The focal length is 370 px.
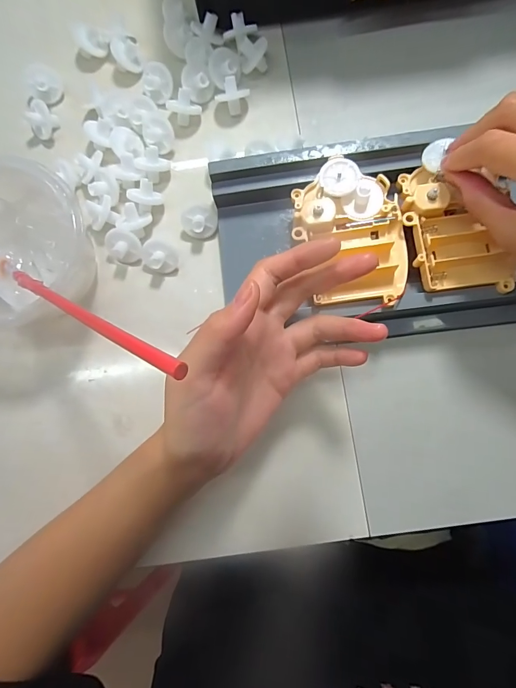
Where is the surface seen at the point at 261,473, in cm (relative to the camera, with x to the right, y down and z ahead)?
(0.2, 9.5, 27.5)

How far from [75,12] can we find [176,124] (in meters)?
0.14

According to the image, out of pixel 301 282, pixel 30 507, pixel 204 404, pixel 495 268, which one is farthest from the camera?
pixel 30 507

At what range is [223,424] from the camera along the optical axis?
19.1 cm

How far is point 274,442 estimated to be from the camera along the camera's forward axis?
276 millimetres

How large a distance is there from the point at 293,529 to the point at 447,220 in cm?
24.4

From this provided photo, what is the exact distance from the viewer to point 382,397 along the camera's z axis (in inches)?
11.01

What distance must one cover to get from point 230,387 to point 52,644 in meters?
0.20

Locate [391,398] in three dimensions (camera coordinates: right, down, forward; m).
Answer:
(0.100, 0.041, 0.279)

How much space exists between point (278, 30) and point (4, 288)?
0.31 m

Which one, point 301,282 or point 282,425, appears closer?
point 301,282

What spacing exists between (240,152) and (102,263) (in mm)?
141

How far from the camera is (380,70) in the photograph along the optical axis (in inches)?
12.22

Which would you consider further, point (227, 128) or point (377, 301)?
point (227, 128)

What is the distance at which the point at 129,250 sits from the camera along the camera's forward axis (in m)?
0.29

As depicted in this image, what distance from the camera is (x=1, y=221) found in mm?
281

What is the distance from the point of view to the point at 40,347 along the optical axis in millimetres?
298

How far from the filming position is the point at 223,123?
1.024 feet

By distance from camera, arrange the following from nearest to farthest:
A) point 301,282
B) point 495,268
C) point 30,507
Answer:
point 301,282, point 495,268, point 30,507

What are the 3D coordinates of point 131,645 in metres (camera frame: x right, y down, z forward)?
(-0.208, 0.494, 0.610)

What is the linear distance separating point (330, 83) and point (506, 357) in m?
0.26

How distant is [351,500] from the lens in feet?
0.89

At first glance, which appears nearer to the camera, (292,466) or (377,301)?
(377,301)
